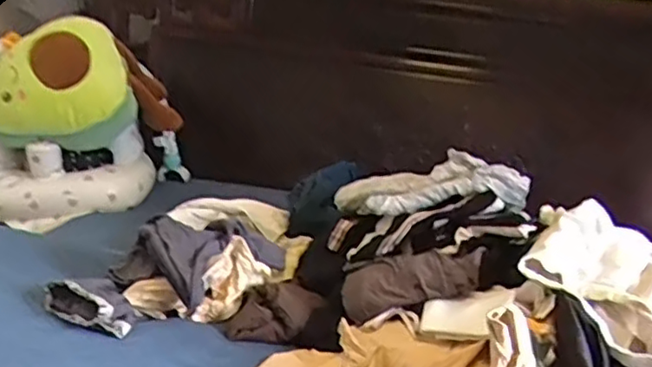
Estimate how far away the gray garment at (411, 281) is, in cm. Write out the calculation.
Edges: (341, 300), (481, 259)
Physical size ≈ 21.7 cm
Size in the image = sqrt((481 - 341)^2 + (300 - 259)^2) = 146 px
Focal length ≈ 620 px
Distance = focal length * physical size / size in the image = 620 * 21.7 / 146 = 92.2 cm
